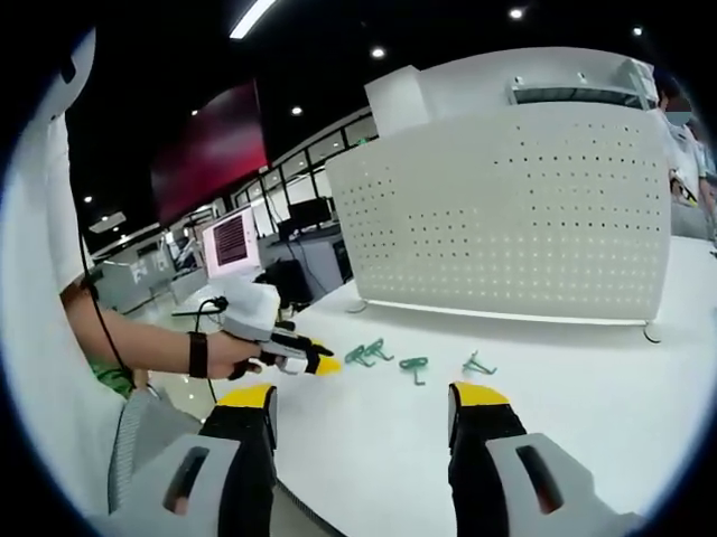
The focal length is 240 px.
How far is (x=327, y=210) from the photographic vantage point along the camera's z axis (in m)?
3.090

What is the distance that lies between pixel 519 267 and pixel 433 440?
0.995 feet

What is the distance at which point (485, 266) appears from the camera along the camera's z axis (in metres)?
0.382

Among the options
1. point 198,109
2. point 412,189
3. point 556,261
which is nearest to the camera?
point 556,261

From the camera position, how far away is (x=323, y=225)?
3175 millimetres

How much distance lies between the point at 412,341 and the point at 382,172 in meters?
0.328

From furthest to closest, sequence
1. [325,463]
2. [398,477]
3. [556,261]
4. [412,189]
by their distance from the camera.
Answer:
[412,189], [556,261], [325,463], [398,477]

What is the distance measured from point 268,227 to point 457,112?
5.089 m

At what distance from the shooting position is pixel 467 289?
0.423m

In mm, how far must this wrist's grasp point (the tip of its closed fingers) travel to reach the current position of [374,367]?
261

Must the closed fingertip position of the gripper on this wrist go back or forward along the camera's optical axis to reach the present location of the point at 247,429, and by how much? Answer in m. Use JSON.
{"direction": "back", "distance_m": 0.061}

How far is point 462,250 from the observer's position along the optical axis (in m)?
0.400

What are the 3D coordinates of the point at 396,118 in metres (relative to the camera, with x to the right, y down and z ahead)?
(0.398, -1.876, 2.322)

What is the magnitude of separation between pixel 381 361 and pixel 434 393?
0.118 m

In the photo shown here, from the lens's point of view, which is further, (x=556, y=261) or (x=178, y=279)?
(x=178, y=279)

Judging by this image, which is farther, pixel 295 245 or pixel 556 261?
pixel 295 245

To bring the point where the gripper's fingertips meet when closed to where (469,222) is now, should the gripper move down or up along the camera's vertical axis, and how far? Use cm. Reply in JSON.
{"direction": "up", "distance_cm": 14.9}

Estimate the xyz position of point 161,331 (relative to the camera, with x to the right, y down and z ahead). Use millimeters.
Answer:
(-250, 69, 211)

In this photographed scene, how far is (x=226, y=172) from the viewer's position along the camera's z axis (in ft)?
1.940

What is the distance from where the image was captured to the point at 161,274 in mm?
4075

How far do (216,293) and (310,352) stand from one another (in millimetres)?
542

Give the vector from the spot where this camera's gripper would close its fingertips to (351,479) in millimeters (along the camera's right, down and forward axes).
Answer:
(-23, 166, 60)

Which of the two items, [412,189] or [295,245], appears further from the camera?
[295,245]

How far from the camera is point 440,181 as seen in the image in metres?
0.371

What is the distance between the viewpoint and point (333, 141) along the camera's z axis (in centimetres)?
378.8

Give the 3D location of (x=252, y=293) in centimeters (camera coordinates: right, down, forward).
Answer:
(-13.0, 2.0, 25.9)

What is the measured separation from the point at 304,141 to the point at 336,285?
344.2cm
